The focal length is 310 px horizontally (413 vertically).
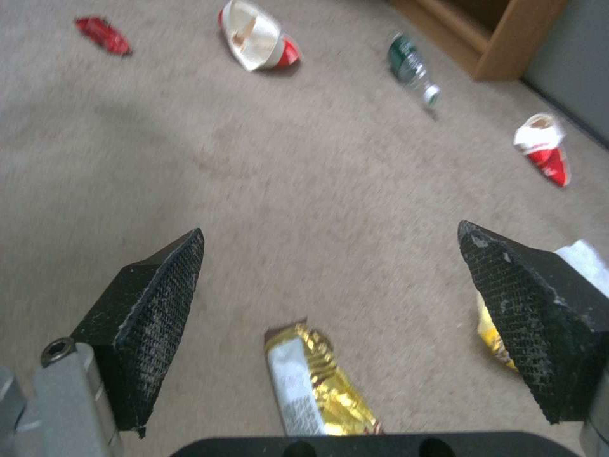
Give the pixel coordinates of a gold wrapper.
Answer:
[317, 381]

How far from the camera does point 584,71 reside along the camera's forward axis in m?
0.852

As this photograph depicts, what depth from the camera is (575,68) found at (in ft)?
2.838

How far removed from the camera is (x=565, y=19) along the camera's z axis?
2.828 feet

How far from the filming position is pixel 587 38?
2.737 ft
